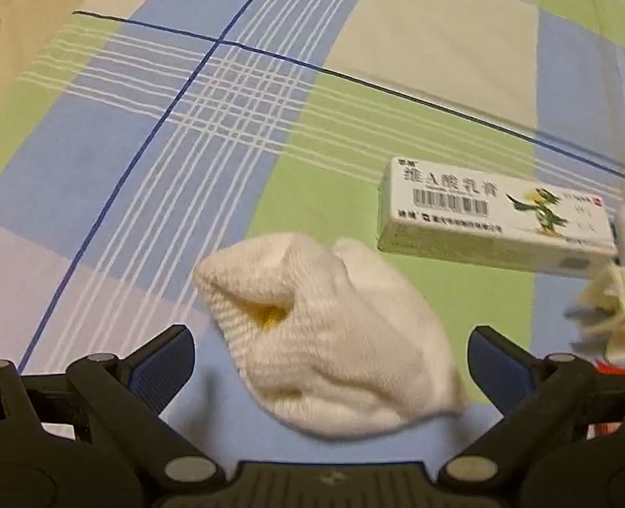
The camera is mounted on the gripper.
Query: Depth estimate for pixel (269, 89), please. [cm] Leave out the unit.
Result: 27.7
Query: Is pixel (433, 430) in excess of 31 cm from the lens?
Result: no
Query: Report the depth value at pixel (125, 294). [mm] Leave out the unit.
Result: 208
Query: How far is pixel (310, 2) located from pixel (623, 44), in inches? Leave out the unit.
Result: 11.8
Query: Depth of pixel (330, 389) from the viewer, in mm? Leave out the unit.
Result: 165
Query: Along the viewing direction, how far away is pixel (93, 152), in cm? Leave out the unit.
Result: 24.4
